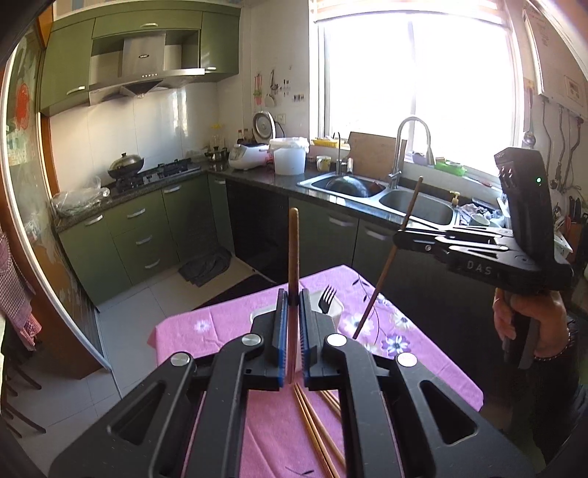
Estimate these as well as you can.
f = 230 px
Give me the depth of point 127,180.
Around 138.1cm.
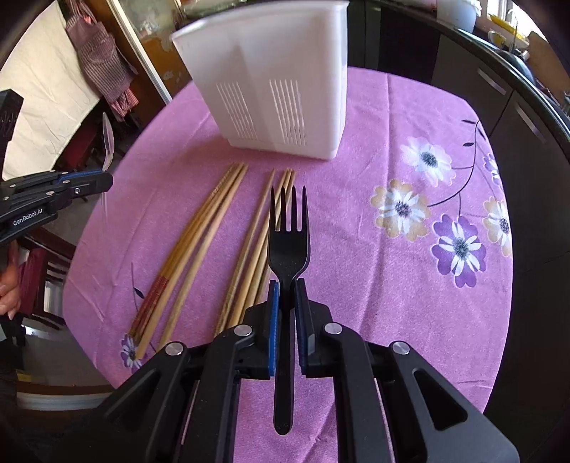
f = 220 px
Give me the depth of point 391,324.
Around 14.9cm.
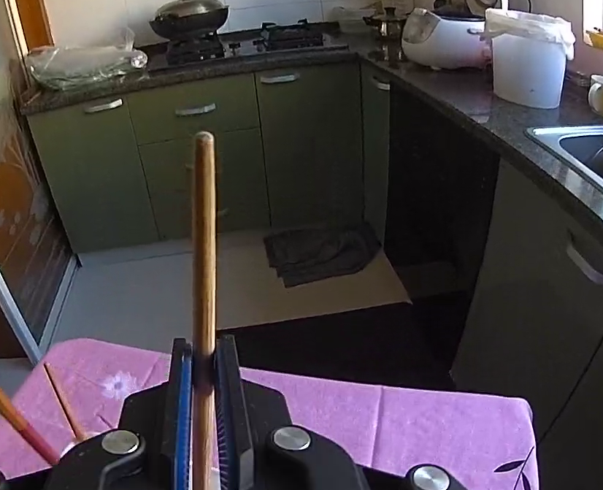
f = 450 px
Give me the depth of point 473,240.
Around 103.6cm.
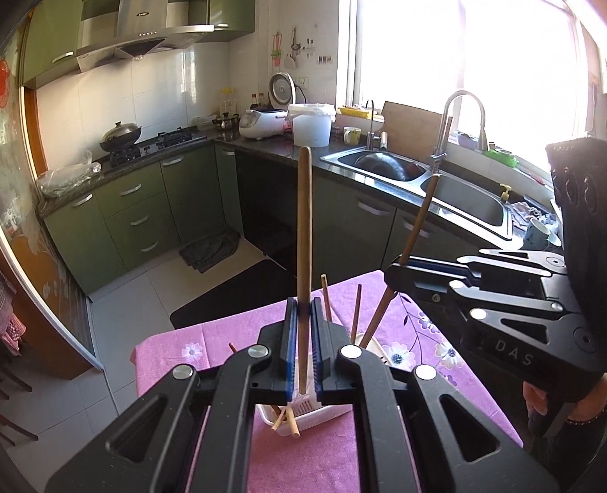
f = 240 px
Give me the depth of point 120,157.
Around 116.7cm.
